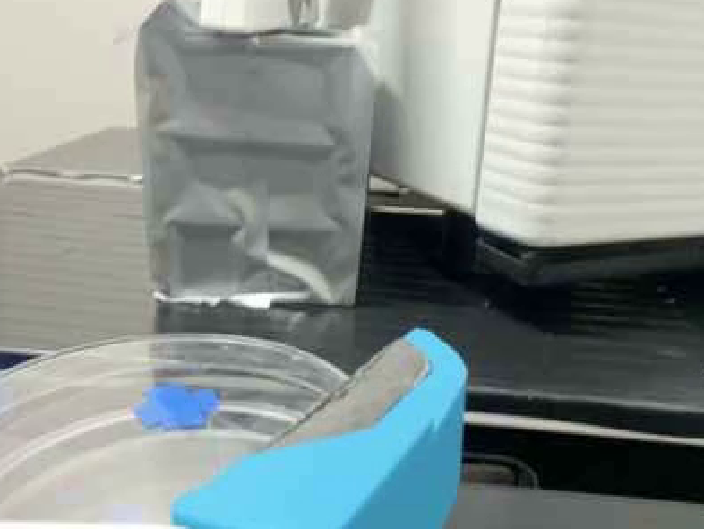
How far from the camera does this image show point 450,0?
0.335 metres

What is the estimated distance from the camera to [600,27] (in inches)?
11.05

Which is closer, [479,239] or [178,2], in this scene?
[178,2]

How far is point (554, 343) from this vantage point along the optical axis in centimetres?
31.0

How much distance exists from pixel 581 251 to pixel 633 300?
59 mm

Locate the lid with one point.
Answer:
[61, 411]

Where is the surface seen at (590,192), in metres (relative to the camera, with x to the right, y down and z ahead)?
(0.094, -0.028, 0.301)

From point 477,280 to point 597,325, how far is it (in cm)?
7.0

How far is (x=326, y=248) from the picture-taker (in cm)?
33.6

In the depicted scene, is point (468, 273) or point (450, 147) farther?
point (468, 273)

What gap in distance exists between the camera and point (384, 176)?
40.6 centimetres

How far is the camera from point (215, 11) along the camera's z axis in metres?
0.293

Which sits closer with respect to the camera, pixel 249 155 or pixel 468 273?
pixel 249 155

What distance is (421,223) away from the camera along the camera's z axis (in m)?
0.479

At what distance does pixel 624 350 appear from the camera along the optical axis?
30.6 centimetres

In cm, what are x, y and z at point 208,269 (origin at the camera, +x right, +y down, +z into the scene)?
(-6.1, 0.2, 34.1)

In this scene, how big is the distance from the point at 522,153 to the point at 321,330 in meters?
0.107

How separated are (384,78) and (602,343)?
0.174 m
